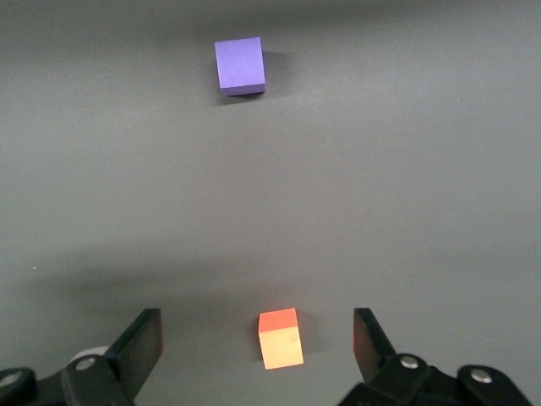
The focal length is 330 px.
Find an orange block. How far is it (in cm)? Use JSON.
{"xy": [279, 326], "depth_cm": 50.6}
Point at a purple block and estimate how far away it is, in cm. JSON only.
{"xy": [239, 57], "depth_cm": 43.5}
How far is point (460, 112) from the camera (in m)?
0.51
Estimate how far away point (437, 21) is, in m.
0.48
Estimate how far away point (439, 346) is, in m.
0.57
